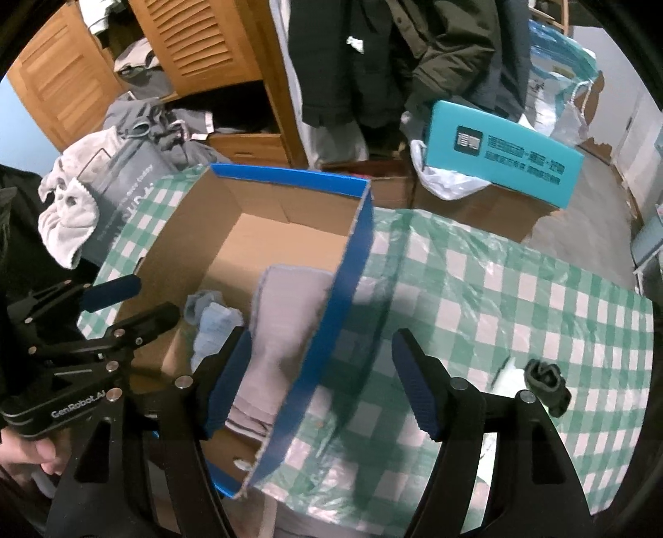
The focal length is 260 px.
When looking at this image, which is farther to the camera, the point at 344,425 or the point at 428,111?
the point at 428,111

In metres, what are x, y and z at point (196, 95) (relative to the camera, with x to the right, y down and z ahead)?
(-0.507, -0.705, 0.777)

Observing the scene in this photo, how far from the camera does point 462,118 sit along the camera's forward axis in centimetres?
34.3

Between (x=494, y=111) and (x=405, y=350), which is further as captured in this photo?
(x=494, y=111)

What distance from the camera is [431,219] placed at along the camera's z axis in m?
0.311

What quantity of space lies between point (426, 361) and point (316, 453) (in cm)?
21.2

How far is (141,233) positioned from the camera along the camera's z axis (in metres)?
0.443

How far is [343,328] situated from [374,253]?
10.3 centimetres

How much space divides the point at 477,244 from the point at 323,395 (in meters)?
0.265

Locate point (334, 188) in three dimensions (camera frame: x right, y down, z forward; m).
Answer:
(0.014, -0.082, 0.257)

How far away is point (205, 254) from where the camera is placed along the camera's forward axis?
34.9cm

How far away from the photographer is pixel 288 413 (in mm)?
170

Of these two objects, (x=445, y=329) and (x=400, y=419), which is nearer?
(x=400, y=419)

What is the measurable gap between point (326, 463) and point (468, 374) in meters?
0.184

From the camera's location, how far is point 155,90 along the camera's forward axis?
68.5 cm

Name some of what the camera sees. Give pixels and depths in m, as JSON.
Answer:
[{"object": "green check tablecloth", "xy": [497, 298], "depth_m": 0.266}, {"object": "teal carton", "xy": [504, 153], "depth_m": 0.348}]

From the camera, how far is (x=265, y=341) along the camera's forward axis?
0.865 feet

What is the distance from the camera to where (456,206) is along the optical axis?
0.520 metres
